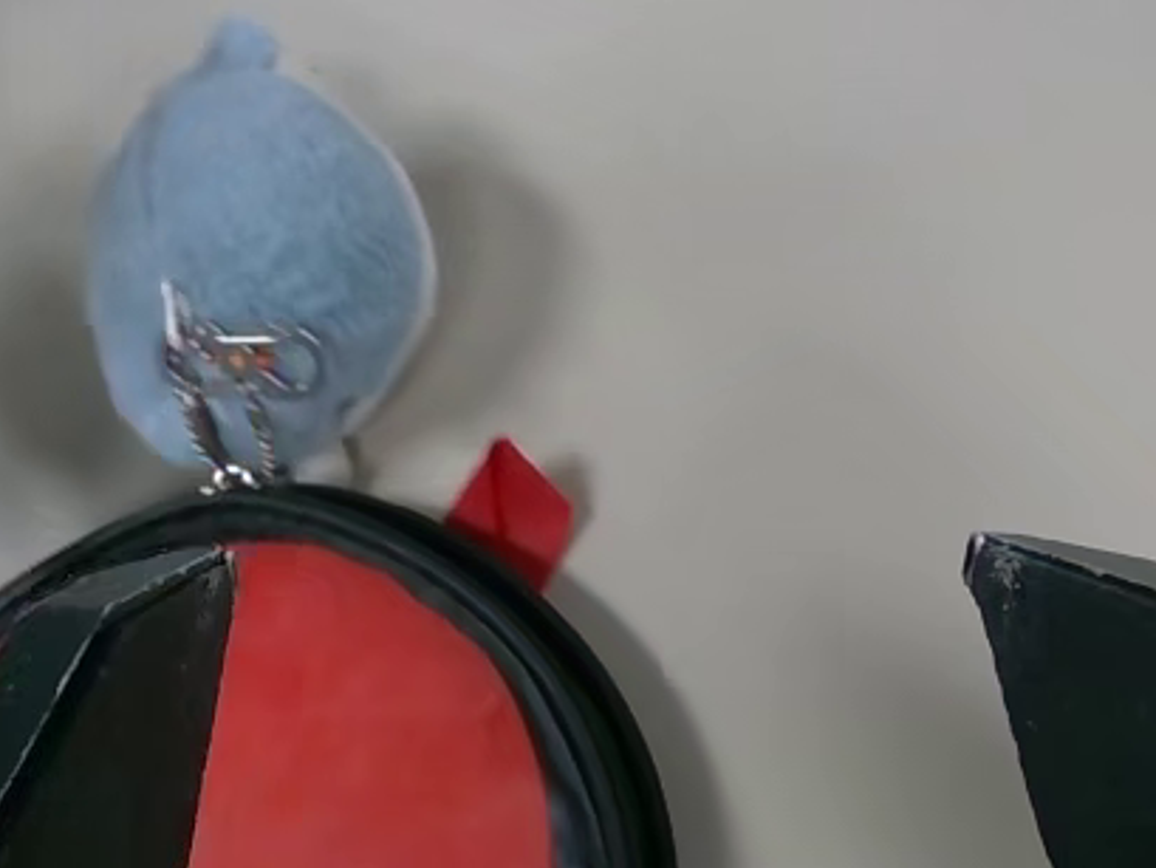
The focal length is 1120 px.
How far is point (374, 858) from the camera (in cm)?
17.2
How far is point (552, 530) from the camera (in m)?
0.202
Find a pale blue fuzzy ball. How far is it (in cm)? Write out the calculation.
Position in the image: (247, 193)
Edges: (113, 399), (371, 141)
Span in pixels = √((371 - 113)² + (399 - 141)²) = 365 px
Real span ≈ 7.1 cm
Depth = focal length × real span / span in pixels = 1120 × 7.1 / 365 = 21.8 cm
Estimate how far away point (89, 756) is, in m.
0.070
